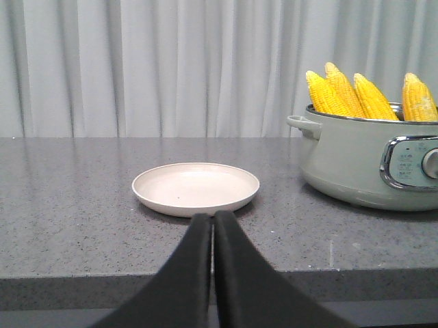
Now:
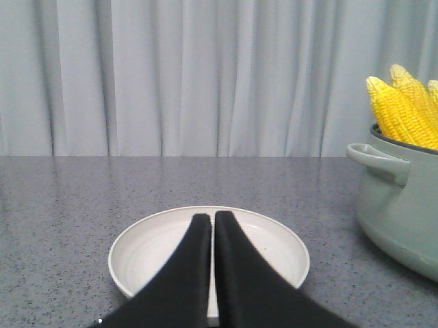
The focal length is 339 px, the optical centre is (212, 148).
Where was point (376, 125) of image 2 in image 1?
[312, 104]
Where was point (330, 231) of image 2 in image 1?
[282, 179]
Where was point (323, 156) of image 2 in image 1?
[292, 136]
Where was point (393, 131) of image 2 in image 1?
[320, 107]
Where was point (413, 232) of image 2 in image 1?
[324, 168]
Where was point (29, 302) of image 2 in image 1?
[83, 212]
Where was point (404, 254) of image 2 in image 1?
[320, 183]
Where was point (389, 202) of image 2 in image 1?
[312, 151]
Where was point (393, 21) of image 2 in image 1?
[345, 27]
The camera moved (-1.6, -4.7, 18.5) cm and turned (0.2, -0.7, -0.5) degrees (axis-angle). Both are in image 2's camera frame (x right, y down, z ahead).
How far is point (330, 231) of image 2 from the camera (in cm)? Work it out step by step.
Same point in image 1: (282, 179)
Lens distortion: small
Without the rotation = (282, 179) rotated by (-0.2, 0.7, 0.5) degrees = (286, 181)
Disparity in y = 181 - 231 = -50 px
Pixels from centre = 181 - 148 = 33 px
Depth = (focal length * move down - pixels from centre * move ahead) / disparity = (339 * (-4.7) - 33 * 18.5) / (-50) = (-1593.3 - 610.5) / (-50) = -2203.8 / (-50) = 44.1 cm
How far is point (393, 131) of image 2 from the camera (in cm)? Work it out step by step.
Same point in image 1: (320, 107)
Lens distortion: small
Without the rotation = (320, 107) rotated by (-0.2, 0.7, 0.5) degrees = (325, 109)
Disparity in x = 325 - 393 = -68 px
Pixels from centre = 325 - 212 = 113 px
Depth = (focal length * move right - pixels from centre * move ahead) / disparity = (339 * (-1.6) - 113 * 18.5) / (-68) = (-542.4 - 2090.5) / (-68) = -2632.9 / (-68) = 38.7 cm
